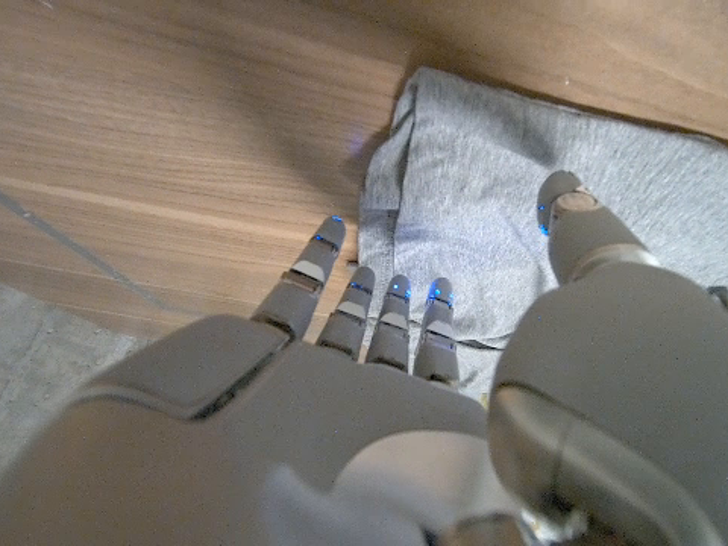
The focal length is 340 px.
Can you tell how far the spot at (455, 181) is from the camera? Reply in plain English. -> I'd say 16.6 cm.
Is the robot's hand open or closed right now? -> Open, fingers spread
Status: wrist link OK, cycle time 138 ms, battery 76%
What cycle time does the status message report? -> The reported cycle time is 138 ms.
What's the 3D distance pixel (82, 307) to the spot at (455, 181)? Reply in plain English. -> It's about 65.3 cm.
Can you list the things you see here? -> A robotic hand with small blue lights on its fingers, a folded grey cloth, a wood-grain surface and a patch of grey floor.
whats closer to the camera pixel (193, 331) or pixel (504, 191)
Reply in plain English. -> I'd say pixel (193, 331).
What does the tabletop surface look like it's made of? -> Wood or wood-effect laminate
